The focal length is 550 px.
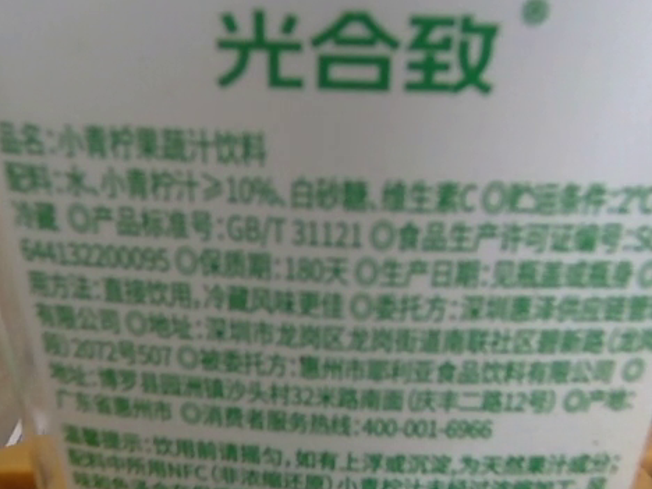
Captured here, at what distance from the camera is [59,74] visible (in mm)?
47

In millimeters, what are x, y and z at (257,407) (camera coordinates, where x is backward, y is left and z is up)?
(-55, 7, -16)

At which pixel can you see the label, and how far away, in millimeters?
(335, 250), 50 millimeters

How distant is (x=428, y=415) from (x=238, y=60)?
0.124 ft

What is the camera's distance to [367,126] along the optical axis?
0.152ft

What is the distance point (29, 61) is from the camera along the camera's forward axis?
0.154 feet

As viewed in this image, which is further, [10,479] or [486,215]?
[10,479]

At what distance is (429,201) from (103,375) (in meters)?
0.037

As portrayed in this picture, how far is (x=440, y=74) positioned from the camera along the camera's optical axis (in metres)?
0.045

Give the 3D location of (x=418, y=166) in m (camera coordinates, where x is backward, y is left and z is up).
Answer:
(-0.047, -0.008, 0.007)

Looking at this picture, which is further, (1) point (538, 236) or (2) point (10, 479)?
(2) point (10, 479)

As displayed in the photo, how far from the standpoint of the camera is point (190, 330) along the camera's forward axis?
0.053 m

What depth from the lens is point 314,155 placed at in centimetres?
4.7

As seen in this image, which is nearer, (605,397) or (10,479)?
(605,397)

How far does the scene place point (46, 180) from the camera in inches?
1.96

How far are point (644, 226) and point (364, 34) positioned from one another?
0.030 m

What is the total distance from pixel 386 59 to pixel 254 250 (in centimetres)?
2.0

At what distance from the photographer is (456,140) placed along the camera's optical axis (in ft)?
0.151
